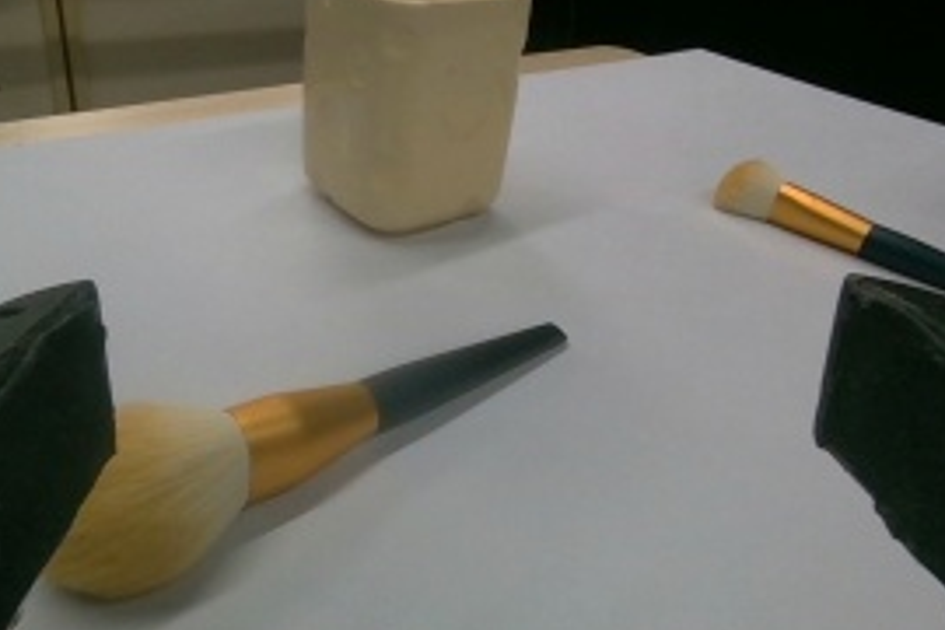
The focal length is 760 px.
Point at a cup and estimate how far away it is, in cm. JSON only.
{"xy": [418, 22], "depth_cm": 29.8}
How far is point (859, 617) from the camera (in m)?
0.195
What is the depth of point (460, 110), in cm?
33.0
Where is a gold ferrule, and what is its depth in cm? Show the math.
Pixel: (302, 425)
Opposite edges: (298, 392), (316, 470)
Apparent size = sqrt((316 - 298)^2 + (470 - 392)^2) = 80 px
Actual size: about 2.2 cm
Distance = focal length * actual size / apparent size = 760 * 2.2 / 80 = 20.9 cm
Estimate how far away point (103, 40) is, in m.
1.458
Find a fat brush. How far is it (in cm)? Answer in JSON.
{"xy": [204, 460], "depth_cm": 18.4}
